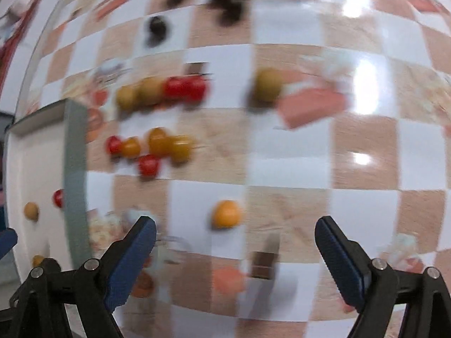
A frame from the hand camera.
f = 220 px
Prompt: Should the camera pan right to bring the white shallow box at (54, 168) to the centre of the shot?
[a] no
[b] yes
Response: a

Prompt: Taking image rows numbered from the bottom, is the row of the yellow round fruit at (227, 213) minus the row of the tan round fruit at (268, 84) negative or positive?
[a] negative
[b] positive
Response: a

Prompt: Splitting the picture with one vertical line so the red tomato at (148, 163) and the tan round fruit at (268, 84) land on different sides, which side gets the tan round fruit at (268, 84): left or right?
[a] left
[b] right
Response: b

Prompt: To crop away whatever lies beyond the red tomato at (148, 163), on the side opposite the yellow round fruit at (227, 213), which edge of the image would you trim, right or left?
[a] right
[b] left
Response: b

